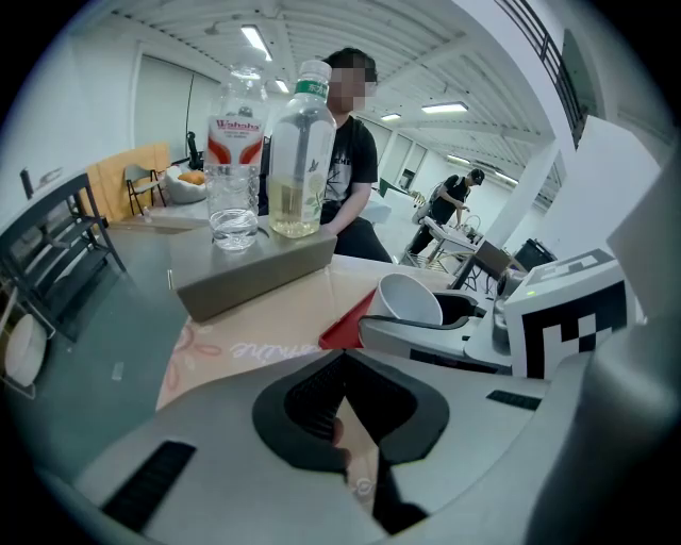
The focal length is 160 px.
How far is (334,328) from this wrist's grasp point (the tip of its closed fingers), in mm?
99

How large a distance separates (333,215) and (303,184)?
0.515 meters

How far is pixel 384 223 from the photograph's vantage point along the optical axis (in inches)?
73.03

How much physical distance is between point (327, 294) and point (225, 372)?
17.6 centimetres

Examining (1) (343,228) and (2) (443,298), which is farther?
(1) (343,228)

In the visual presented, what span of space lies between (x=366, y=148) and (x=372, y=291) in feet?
2.020

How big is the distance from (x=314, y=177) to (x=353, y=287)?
0.621 ft

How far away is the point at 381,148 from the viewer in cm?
443.8

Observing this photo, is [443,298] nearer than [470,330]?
No

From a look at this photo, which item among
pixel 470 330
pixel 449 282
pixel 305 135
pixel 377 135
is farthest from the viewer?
pixel 377 135

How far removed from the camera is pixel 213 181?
0.120 m

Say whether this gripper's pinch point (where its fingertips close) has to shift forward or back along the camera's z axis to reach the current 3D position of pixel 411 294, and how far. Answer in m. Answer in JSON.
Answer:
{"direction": "forward", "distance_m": 0.070}

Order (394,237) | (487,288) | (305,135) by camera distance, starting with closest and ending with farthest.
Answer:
(305,135) → (487,288) → (394,237)

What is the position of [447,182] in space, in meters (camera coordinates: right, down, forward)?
(1.352, -1.142, 1.685)

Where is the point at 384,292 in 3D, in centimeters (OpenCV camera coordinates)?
(4.9, 2.4, 17.8)

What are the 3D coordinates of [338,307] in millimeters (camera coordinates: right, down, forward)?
(-5, 56, 245)

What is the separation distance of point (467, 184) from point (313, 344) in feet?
7.972

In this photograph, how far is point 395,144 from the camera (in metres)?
4.304

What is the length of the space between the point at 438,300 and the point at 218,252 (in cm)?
26.7

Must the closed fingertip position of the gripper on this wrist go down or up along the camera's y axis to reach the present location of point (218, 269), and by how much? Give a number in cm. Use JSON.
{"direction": "up", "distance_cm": 5.5}

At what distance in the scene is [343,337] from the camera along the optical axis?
0.204 metres

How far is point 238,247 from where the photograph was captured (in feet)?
0.592

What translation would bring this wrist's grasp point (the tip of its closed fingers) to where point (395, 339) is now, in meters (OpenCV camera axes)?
(0.032, -0.002, 0.002)

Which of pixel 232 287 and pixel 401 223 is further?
pixel 401 223

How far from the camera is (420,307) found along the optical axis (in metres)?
0.174

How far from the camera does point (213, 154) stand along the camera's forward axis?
0.336ft

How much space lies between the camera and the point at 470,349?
0.265 feet
